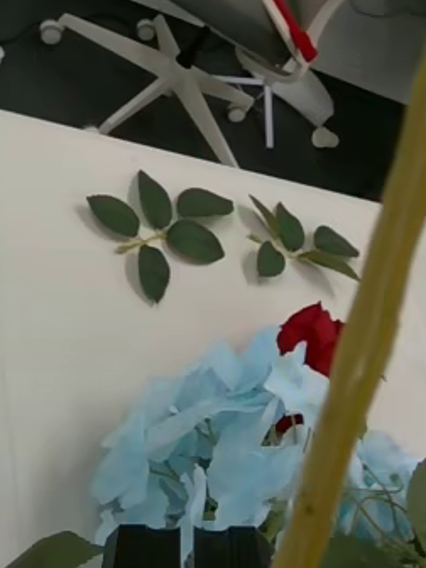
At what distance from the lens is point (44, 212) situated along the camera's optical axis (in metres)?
0.460

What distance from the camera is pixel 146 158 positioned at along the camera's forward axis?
55.9 centimetres

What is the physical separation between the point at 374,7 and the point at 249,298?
7.439 ft

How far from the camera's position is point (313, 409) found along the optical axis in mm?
324

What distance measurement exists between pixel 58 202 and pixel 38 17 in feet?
5.228

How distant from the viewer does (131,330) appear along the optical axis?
449 millimetres

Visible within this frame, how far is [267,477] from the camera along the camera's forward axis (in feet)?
0.959

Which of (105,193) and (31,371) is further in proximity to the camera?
(105,193)

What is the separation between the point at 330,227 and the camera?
0.664 meters

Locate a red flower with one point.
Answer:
(316, 333)

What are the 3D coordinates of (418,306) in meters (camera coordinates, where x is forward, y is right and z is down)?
(0.681, 0.206, 0.021)

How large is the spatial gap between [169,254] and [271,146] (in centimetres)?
175.1

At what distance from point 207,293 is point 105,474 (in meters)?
0.199

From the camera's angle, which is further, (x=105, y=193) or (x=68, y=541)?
(x=105, y=193)

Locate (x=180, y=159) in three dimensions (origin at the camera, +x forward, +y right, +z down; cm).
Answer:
(58.6, -3.0, -11.2)

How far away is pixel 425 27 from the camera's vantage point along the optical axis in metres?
2.622

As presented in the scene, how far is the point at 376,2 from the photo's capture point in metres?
2.426
